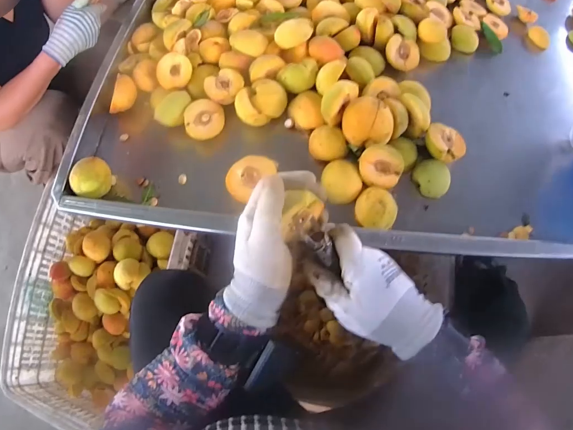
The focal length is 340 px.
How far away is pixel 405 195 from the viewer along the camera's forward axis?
0.46 meters

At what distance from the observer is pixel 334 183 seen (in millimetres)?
444

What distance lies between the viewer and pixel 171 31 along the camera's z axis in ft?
1.57

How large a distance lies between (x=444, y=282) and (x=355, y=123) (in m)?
0.32

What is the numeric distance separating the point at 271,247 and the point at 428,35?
494mm

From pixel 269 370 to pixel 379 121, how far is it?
321mm

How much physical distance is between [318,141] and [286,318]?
0.32 m

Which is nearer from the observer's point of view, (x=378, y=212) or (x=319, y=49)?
(x=378, y=212)

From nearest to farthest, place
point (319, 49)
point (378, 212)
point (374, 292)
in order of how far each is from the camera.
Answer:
point (374, 292), point (378, 212), point (319, 49)

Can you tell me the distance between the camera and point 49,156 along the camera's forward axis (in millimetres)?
574

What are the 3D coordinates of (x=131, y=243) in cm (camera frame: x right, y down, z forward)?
(-32.4, 6.2, 66.5)

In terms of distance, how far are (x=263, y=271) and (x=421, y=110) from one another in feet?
1.06

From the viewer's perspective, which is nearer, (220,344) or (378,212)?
(220,344)

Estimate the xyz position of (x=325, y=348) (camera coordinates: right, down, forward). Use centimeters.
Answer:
(6.9, 22.4, 54.4)

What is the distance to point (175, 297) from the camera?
40.9cm

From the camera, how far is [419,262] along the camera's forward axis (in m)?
0.67

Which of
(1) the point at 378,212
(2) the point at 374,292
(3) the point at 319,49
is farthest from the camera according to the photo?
(3) the point at 319,49

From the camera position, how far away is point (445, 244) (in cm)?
38.1

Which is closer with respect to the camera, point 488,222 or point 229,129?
point 488,222

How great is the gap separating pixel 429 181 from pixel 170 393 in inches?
16.15

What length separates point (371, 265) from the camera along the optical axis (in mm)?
303

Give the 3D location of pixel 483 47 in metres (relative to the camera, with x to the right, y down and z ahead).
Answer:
(0.402, -0.320, 0.536)

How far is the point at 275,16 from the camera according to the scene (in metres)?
0.53
